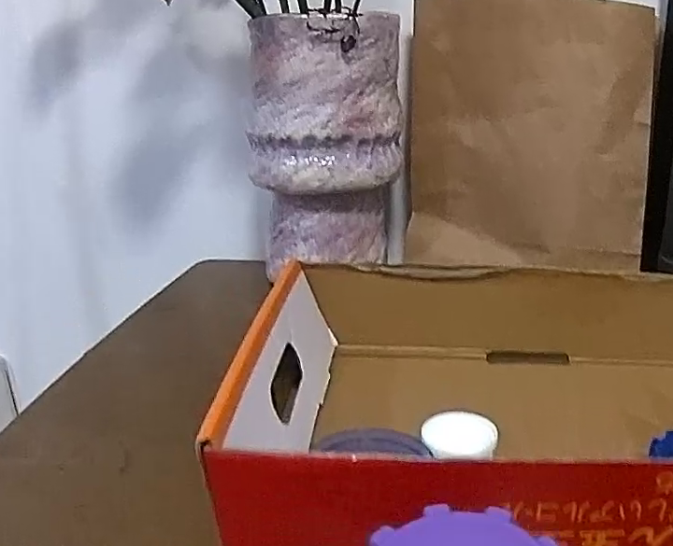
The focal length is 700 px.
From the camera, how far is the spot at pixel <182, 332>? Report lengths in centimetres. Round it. 55 cm
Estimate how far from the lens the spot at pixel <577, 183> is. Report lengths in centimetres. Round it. 55 cm
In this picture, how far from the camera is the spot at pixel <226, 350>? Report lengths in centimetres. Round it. 51 cm
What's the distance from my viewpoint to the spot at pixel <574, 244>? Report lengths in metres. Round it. 0.56 m
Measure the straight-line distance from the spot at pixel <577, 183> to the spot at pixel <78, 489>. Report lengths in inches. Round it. 17 in
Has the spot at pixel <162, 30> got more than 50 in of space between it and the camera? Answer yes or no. no
